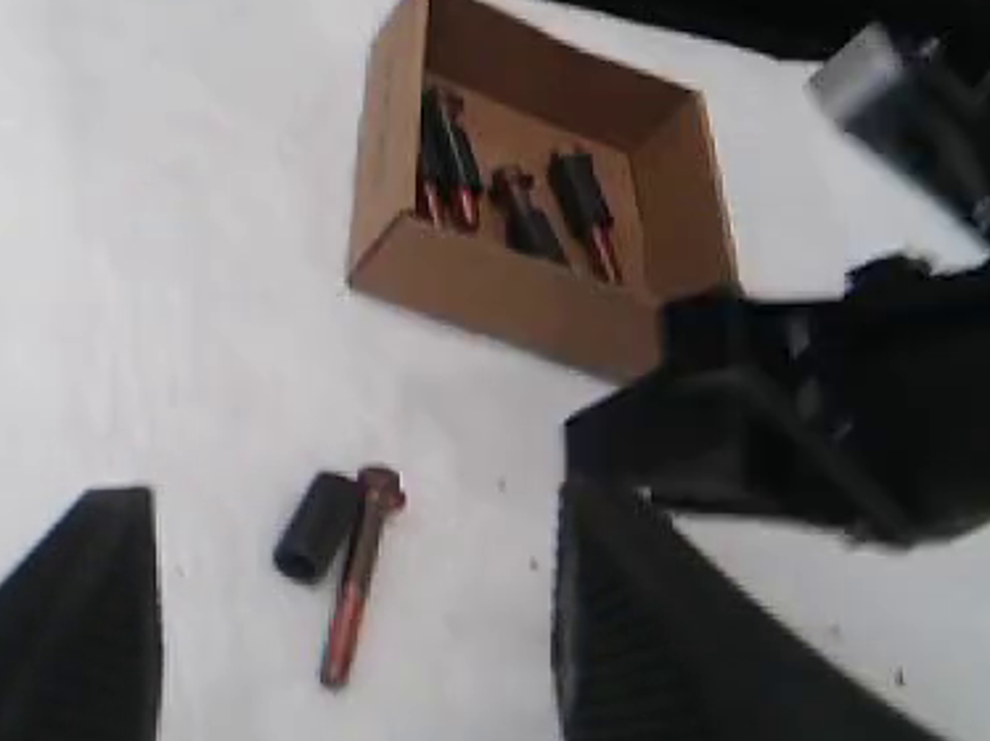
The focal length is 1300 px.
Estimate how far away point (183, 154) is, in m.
0.50
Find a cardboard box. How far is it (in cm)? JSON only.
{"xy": [512, 292], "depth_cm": 48.8}
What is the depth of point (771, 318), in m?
0.30
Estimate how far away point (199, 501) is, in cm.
41.0
